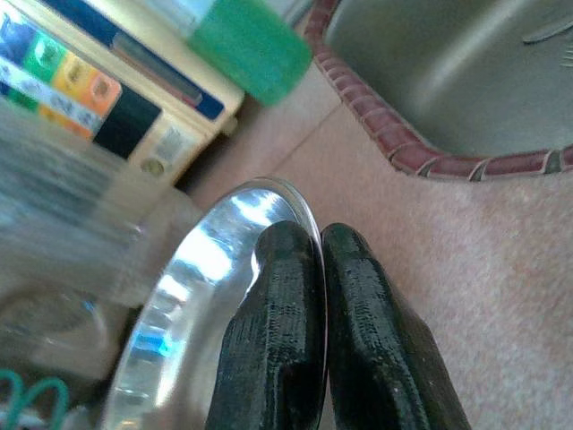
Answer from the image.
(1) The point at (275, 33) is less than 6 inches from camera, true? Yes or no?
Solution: no
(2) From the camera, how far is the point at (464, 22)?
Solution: 14.2 inches
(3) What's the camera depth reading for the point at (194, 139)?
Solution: 12.1 inches
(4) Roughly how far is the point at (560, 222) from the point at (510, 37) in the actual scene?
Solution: 13.4 inches
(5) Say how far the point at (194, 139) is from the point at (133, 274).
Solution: 4.9 inches
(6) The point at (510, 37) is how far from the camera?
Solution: 13.6 inches
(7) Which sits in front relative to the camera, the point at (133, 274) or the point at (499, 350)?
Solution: the point at (499, 350)
